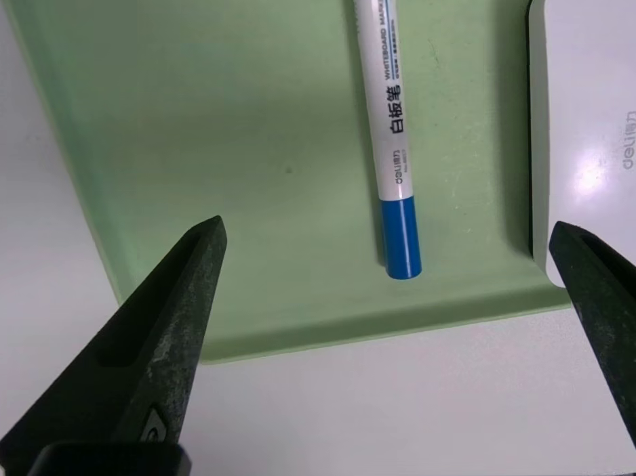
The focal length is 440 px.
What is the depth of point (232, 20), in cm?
17.4
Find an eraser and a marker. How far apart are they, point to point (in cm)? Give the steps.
Eraser: at (612, 122), depth ≈ 16.6 cm
Marker: at (392, 135), depth ≈ 17.9 cm
Offset across the image ≈ 8.3 cm
Depth offset = 17.9 - 16.6 = 1.3 cm
Distance = √(offset across the image² + depth offset²) = √(8.3² + 1.3²) = 8.4 cm
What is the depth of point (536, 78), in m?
0.170
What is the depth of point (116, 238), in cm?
20.2
